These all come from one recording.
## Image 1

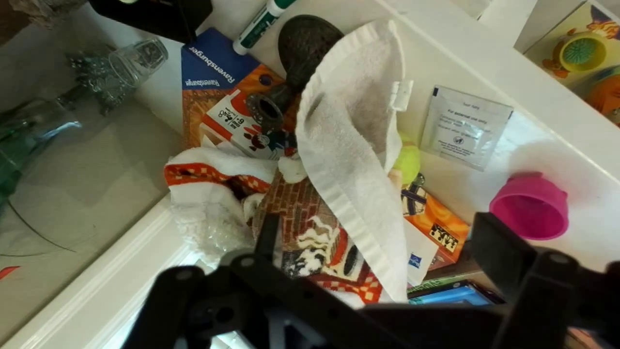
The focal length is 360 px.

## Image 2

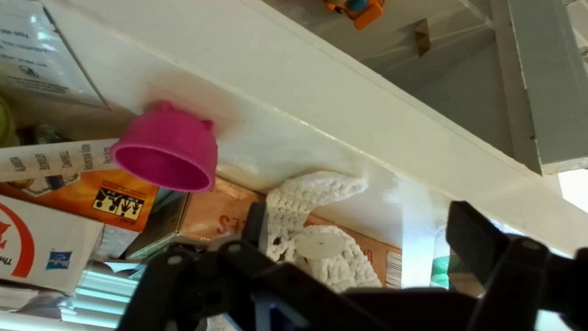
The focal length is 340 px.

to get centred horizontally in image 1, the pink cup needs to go left.
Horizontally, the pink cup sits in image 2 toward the left.
